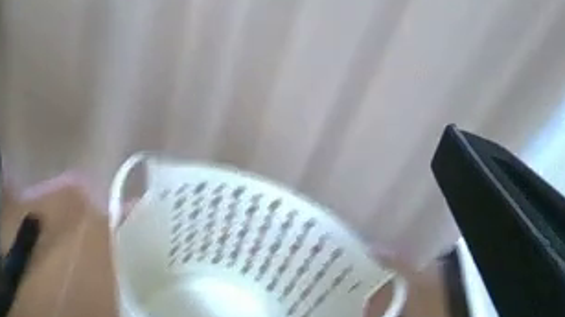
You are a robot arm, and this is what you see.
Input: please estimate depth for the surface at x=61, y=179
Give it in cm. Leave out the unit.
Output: 128.3
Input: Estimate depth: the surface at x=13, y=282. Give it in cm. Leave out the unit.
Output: 110.1
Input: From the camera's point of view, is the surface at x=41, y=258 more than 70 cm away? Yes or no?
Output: yes
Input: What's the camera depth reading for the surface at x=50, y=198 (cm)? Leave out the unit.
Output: 125.7
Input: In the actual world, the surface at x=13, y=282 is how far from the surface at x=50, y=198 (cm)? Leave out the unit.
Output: 22.4
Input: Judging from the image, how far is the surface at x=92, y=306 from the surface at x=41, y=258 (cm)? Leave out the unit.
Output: 15.2
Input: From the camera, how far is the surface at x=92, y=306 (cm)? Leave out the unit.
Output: 112.1
